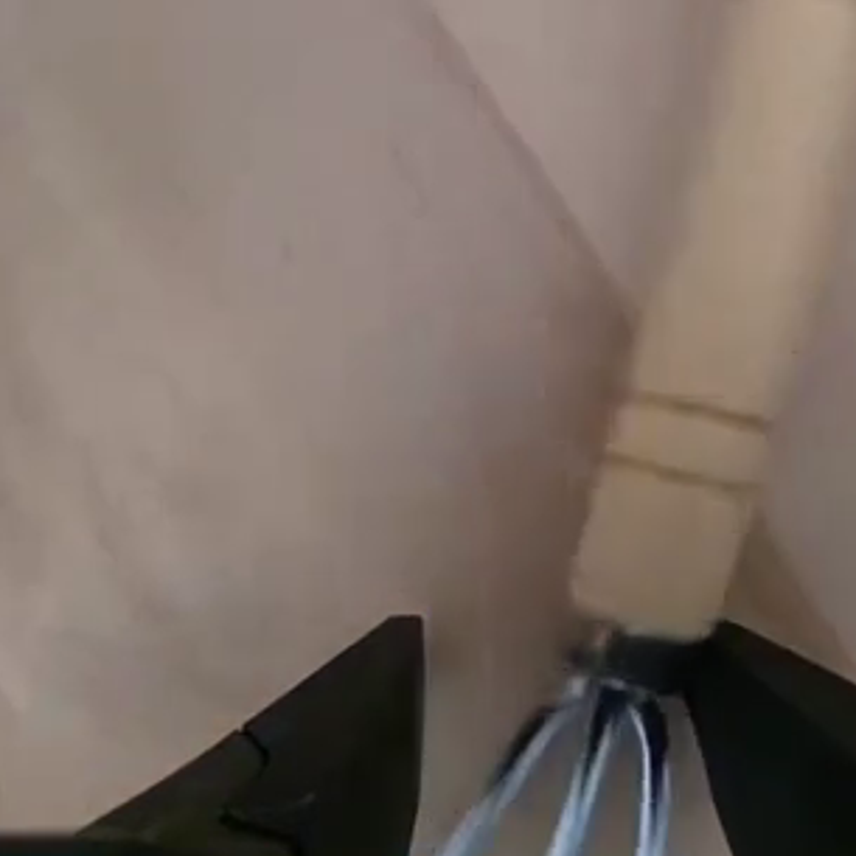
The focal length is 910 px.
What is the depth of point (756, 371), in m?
0.091
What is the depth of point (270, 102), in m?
0.107
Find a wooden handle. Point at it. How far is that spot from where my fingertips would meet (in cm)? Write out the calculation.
Where the fingertips would meet: pixel (568, 667), depth ~ 11.0 cm
Wooden handle: pixel (731, 304), depth ~ 9.1 cm
Forward = object depth - fingertip depth = 9.1 - 11.0 = -1.9 cm
Right of the fingertips ~ 1.4 cm
Down from the fingertips ~ -3.9 cm
Total distance = sqrt(forward**2 + right**2 + down**2) = sqrt((-1.9)**2 + 1.4**2 + (-3.9)**2) = 4.6 cm
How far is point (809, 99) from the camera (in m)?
0.088
